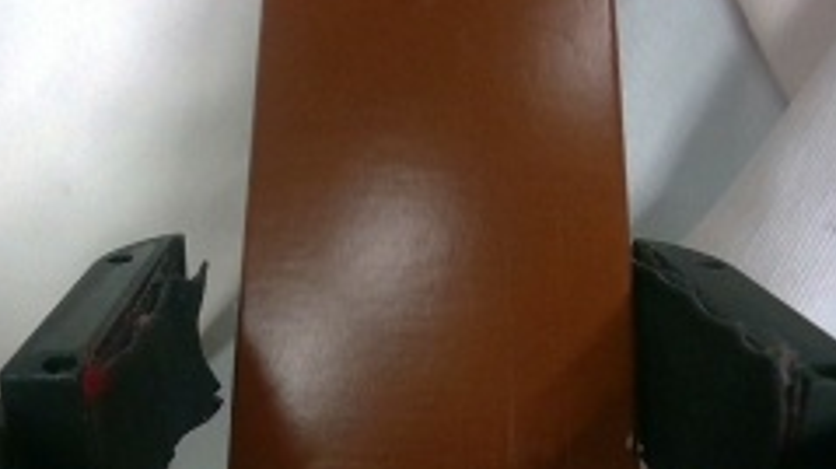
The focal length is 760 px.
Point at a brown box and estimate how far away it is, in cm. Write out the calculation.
Location: (435, 201)
Edge pixels: (246, 220), (627, 220)
Size in pixels = 627 − 246 = 381 px
Real size ≈ 4.3 cm
Depth = focal length × real size / size in pixels = 760 × 4.3 / 381 = 8.6 cm
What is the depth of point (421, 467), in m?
0.078
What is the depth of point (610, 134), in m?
0.087
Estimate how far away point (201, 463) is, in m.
0.154
